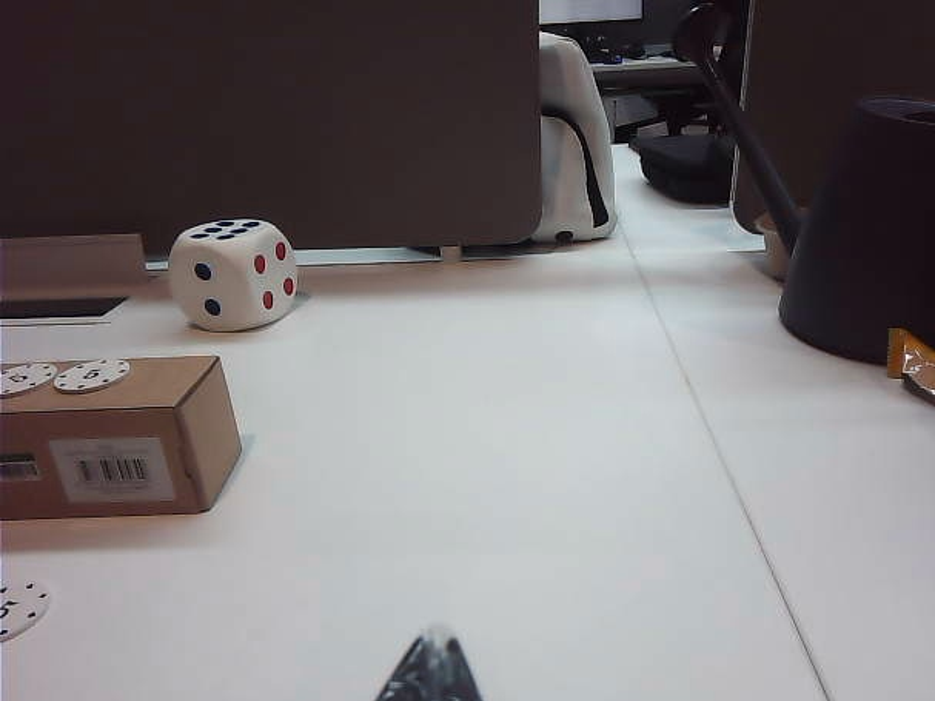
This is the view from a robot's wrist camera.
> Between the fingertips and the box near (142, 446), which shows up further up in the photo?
The box near (142, 446) is further up in the photo.
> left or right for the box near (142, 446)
It's left for the box near (142, 446).
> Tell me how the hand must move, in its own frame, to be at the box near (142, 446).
The gripper should go 18.5 centimetres to the left, 14.8 centimetres down and 22.9 centimetres forward.
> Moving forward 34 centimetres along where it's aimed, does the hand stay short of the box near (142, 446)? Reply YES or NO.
NO.
